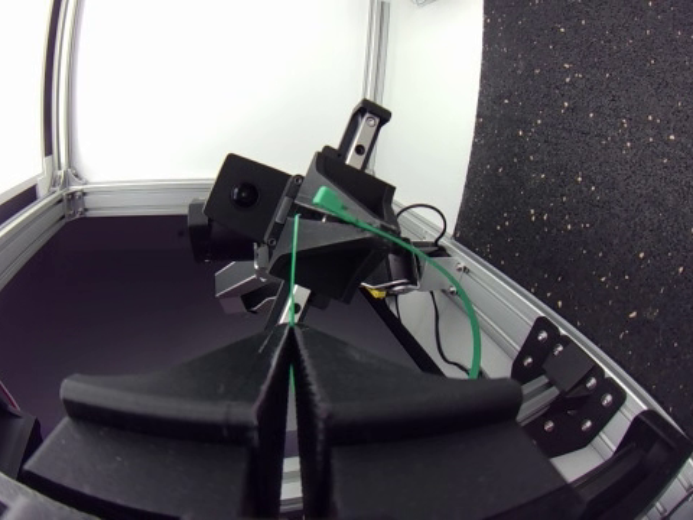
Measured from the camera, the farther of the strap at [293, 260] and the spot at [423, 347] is the spot at [423, 347].
